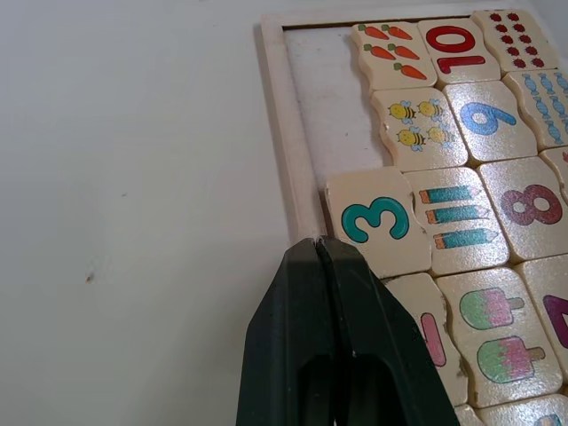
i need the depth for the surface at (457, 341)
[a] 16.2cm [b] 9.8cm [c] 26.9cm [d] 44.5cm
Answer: b
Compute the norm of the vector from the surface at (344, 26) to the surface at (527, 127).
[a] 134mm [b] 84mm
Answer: b
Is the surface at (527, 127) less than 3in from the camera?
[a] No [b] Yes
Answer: a
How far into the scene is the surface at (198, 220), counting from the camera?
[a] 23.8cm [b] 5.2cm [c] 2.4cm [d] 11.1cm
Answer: d
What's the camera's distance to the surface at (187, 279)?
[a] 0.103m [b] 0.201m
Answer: a
